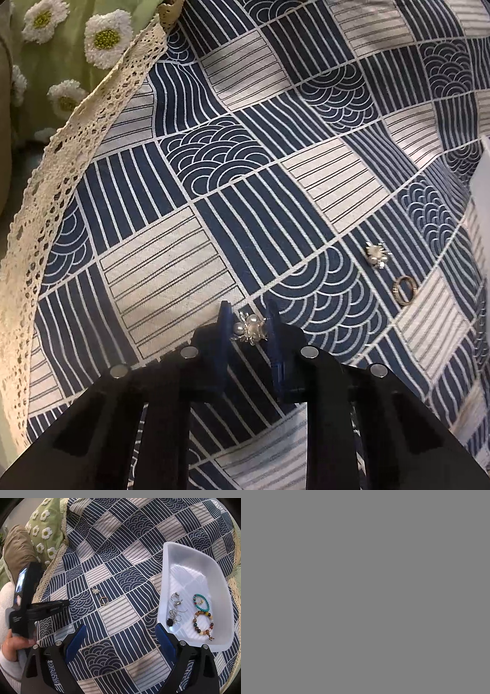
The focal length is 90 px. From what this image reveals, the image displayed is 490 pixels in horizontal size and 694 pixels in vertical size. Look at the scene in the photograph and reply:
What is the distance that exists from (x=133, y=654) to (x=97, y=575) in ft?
0.771

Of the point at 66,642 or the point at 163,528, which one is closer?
the point at 66,642

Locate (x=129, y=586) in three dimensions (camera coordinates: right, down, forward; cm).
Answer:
(2.4, -3.0, 23.7)

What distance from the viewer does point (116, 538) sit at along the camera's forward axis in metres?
0.268

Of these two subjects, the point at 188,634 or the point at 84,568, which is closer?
the point at 188,634

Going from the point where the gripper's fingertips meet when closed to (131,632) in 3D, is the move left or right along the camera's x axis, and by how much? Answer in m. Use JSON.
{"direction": "right", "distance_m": 0.023}

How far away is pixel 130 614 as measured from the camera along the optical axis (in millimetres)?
200

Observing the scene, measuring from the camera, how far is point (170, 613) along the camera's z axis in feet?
0.607

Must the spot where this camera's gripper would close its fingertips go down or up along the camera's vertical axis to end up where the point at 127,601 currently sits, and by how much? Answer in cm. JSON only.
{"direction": "up", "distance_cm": 2.9}

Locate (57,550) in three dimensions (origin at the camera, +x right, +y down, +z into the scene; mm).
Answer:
(-236, -183, 258)

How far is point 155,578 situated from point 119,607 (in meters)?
0.125

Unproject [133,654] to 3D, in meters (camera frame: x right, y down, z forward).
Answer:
(0.027, 0.110, 0.158)

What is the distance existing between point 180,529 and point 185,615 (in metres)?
0.248

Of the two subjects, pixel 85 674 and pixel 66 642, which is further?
pixel 85 674

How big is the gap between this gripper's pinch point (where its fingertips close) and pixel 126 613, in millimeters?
75

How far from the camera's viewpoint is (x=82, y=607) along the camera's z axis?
226 millimetres

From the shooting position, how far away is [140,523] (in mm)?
208

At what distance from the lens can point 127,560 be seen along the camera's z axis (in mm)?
293

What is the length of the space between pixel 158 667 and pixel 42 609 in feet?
0.758

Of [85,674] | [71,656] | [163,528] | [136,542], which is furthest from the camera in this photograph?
[136,542]

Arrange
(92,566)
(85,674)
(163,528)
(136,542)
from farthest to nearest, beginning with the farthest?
1. (92,566)
2. (136,542)
3. (163,528)
4. (85,674)

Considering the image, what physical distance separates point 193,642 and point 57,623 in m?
0.351

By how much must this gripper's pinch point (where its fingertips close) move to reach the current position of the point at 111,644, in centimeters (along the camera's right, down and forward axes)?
(-1.8, 5.7, 4.5)

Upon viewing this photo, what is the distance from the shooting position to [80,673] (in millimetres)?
144

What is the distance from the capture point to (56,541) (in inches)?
9.43

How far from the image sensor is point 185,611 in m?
0.181

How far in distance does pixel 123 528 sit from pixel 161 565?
0.560 feet
